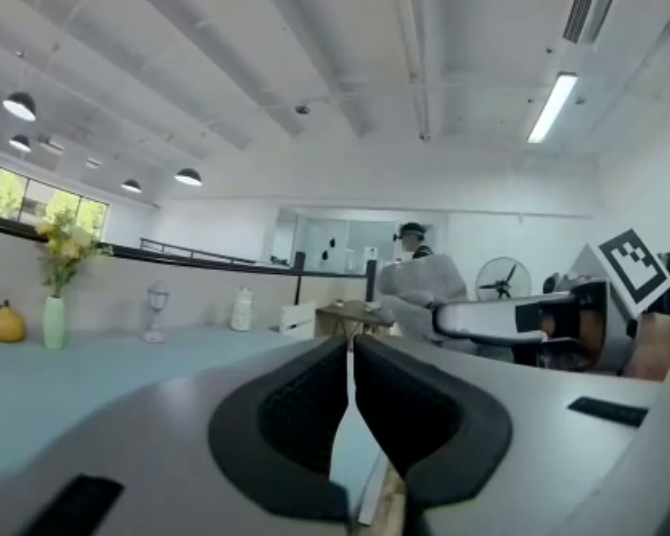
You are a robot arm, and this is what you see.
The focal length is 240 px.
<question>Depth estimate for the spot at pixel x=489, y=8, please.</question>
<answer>1.15m or so.</answer>
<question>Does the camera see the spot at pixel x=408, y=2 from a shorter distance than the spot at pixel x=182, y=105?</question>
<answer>yes</answer>
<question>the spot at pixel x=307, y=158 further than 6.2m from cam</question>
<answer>no</answer>
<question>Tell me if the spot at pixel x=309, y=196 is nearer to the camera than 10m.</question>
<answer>yes</answer>
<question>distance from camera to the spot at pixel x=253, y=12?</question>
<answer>Estimated at 1.68m.</answer>
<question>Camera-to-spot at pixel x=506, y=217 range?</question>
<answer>Depth: 3.10m.</answer>
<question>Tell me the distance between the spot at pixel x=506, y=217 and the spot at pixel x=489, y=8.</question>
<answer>It's about 2.77m.</answer>
